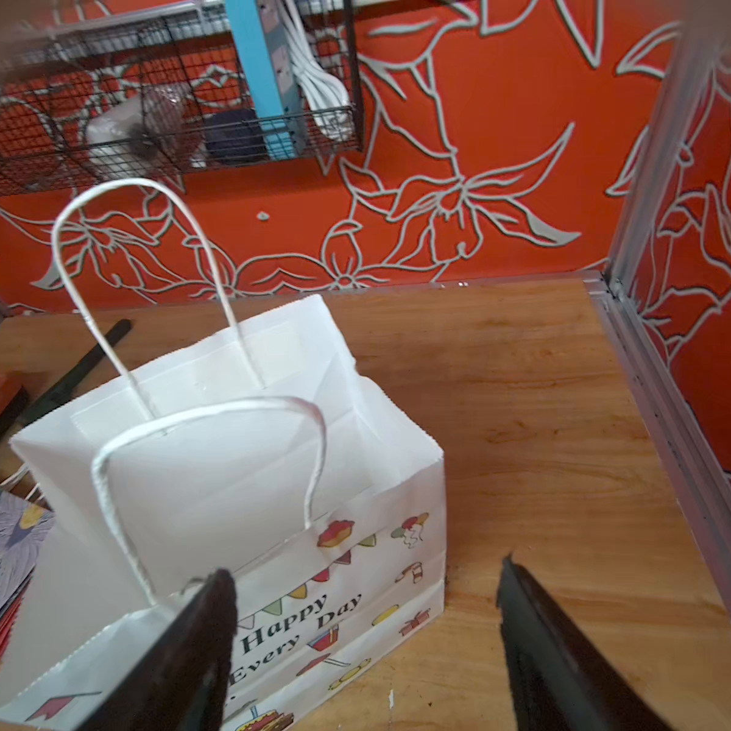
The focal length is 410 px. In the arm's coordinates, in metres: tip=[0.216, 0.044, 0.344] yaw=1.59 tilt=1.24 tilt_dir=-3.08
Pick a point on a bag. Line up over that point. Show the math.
Bag: at (334, 561)
Where the gripper would land: below the image
Error right in the image ≈ -0.039 m
Error up in the image ≈ 0.054 m
Image right, in the arm's axes = (cos(yaw), sin(yaw)) = (cos(1.59), sin(1.59)) = (-0.019, 1.000)
Image up, in the arm's axes = (-sin(yaw), cos(yaw)) = (-1.000, -0.019)
Move = error right × image right + error up × image up = -0.039 × (-0.019, 1.000) + 0.054 × (-1.000, -0.019) = (-0.053, -0.040) m
New position = tip + move = (0.216, 0.044) + (-0.053, -0.040) = (0.163, 0.004) m
Length of the move = √((-0.053)² + (-0.040)²) = 0.066 m
Lined up before the move (within 0.02 m)? 0.066 ≥ 0.02, so no
